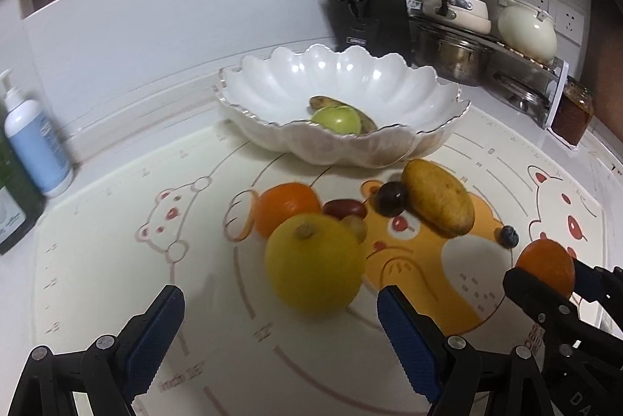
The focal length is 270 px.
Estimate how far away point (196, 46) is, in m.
0.332
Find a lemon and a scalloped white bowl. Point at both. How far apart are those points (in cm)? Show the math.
Lemon: pixel (313, 256), depth: about 11.7 cm
Scalloped white bowl: pixel (416, 112), depth: about 29.2 cm
Difference across the image: about 22.0 cm
Depth difference = 29.2 - 11.7 = 17.5 cm
Distance = sqrt(difference across the image^2 + depth difference^2) = sqrt(22.0^2 + 17.5^2) = 28.1 cm
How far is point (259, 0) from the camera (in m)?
0.330
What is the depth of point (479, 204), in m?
0.206
